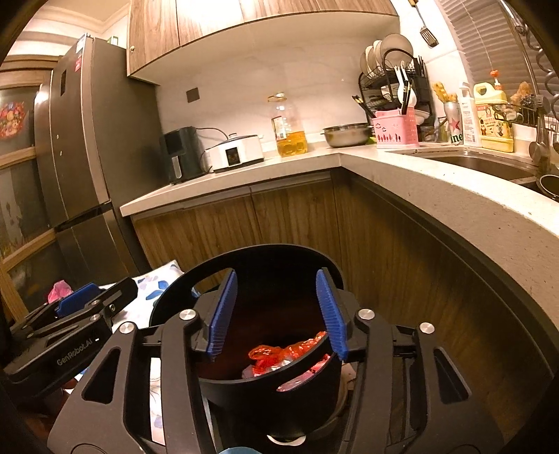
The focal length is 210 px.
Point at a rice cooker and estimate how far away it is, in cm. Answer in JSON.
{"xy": [237, 152], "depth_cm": 94.5}
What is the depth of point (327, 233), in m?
0.81
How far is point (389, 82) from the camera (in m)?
0.70
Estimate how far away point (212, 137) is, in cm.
121.4
